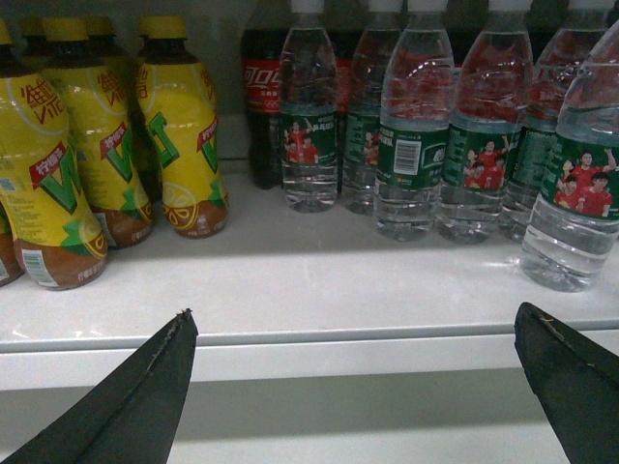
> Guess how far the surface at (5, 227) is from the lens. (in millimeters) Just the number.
320
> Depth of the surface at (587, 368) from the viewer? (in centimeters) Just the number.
7.7
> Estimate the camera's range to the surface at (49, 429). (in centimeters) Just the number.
6.4
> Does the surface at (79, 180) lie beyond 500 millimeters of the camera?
no
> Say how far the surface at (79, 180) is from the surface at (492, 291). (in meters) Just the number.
0.360
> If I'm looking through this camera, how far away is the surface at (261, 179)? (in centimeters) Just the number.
51.8
